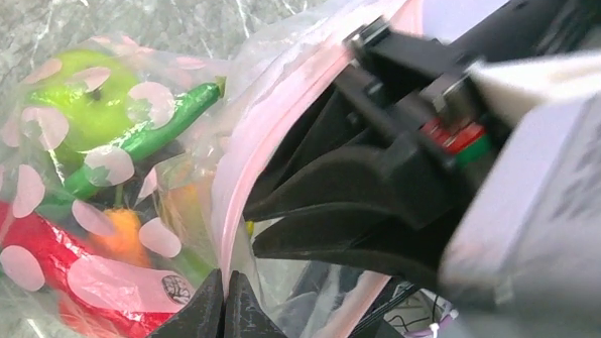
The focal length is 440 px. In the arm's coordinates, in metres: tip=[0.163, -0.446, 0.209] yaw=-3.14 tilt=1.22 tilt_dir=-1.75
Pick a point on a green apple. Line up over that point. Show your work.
Green apple: pixel (91, 106)
Spot straight below the gripper: (231, 280)
Offset right in the picture ≈ -0.043 m
Offset up in the picture ≈ 0.144 m
Picture right, in the arm's axes = (cos(yaw), sin(yaw)) = (cos(-3.14), sin(-3.14)) = (-1.000, -0.002)
Picture up, in the arm's axes = (-sin(yaw), cos(yaw)) = (0.002, -1.000)
Move = offset right × picture right + offset up × picture up = -0.043 × (-1.000, -0.002) + 0.144 × (0.002, -1.000) = (0.043, -0.144) m
Goal = tip + move = (0.163, -0.446) + (0.043, -0.144) = (0.206, -0.590) m
Distance to move = √(0.043² + (-0.144)²) = 0.150 m
Lined up before moving (within 0.02 m)? 0.150 ≥ 0.02, so no
